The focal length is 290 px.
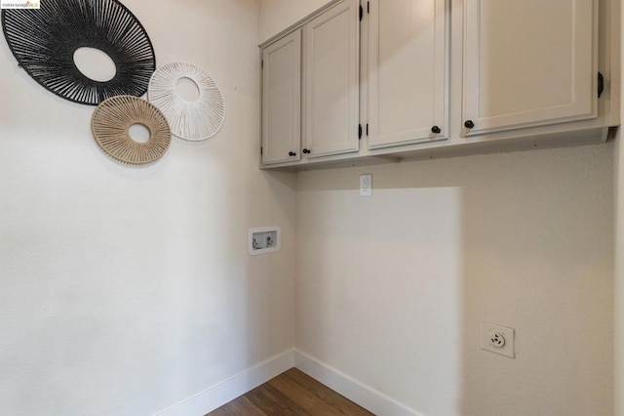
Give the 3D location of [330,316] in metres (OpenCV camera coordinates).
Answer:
(0.12, 0.71, 1.93)

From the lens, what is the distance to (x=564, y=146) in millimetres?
1123

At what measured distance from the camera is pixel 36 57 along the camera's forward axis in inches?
46.7

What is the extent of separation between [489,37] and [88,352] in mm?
2073

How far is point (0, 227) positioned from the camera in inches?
44.4

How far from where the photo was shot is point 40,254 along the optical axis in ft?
3.97

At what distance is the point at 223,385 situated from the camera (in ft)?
5.87

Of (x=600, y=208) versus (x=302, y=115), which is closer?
(x=600, y=208)

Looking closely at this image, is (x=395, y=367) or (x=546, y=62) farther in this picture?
(x=395, y=367)

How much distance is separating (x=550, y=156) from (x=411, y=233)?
2.15 feet

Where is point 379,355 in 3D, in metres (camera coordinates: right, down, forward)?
(0.39, 0.84, 1.67)

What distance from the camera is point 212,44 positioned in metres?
1.72

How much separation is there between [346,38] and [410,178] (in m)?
0.77

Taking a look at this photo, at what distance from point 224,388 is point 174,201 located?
117 cm

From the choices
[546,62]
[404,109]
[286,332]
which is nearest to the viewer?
[546,62]

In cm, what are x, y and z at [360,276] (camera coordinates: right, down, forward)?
(29, 41, 176)

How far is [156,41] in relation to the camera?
151cm

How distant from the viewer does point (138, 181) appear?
1460 millimetres

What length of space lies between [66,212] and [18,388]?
713 mm

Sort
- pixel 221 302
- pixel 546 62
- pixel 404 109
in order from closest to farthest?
pixel 546 62
pixel 404 109
pixel 221 302

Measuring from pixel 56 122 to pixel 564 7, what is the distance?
6.23 feet
